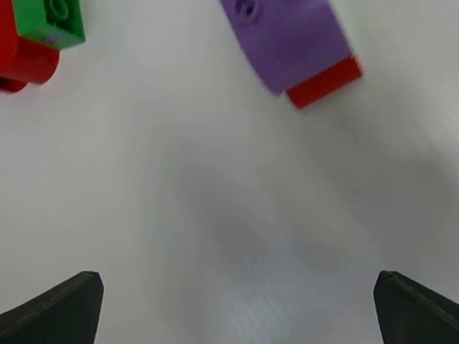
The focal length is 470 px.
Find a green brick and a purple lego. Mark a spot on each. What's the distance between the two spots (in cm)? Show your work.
Green brick: at (45, 1), depth ≈ 24.1 cm
Purple lego: at (276, 5), depth ≈ 14.7 cm
Gap across the image ≈ 12.4 cm
Depth gap = 24.1 − 14.7 = 9.4 cm
Total distance = √(gap across the image² + depth gap²) = √(12.4² + 9.4²) = 15.6 cm
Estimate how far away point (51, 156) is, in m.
0.276
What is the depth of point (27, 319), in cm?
10.2
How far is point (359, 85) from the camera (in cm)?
21.2
